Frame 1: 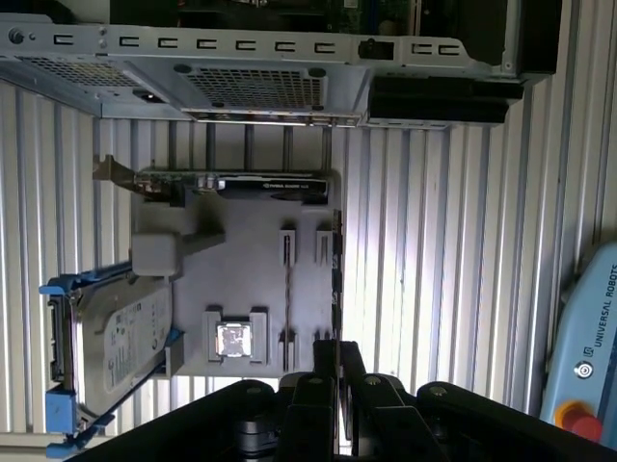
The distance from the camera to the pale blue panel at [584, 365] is 14.1 in.
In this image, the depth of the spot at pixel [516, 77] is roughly 8.5 in.
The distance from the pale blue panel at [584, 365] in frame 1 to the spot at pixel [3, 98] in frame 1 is 24.7 in.
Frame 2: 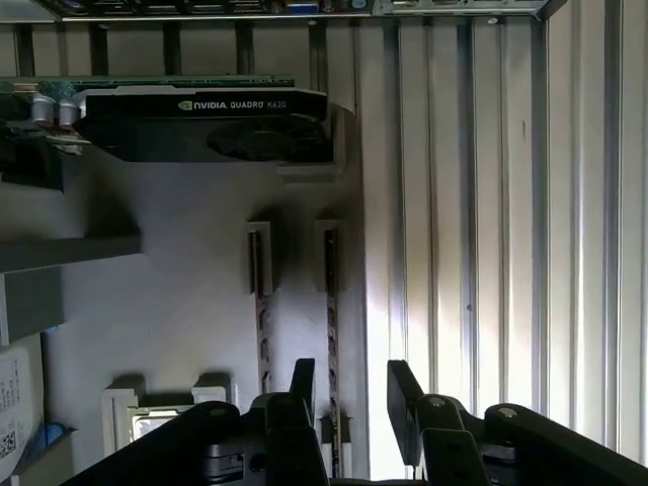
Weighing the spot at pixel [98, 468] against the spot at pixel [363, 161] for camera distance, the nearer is the spot at pixel [98, 468].
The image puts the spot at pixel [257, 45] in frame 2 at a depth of 8.3 in.
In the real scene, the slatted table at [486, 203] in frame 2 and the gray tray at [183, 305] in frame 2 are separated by 6.8 in, point to point.
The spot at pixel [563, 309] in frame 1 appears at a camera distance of 14.5 in.
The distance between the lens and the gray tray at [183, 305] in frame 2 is 8.4 in.
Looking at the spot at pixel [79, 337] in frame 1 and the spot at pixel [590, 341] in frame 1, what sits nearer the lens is the spot at pixel [79, 337] in frame 1.
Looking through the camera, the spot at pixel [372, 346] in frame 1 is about 15.7 in away.
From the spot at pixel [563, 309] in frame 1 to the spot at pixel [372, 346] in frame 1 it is 7.5 in.
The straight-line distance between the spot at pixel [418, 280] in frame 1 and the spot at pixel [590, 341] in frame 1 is 6.6 in.
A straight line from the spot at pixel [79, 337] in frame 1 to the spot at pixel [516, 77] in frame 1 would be 12.4 in long.
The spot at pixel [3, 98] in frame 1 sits 14.9 in from the camera.
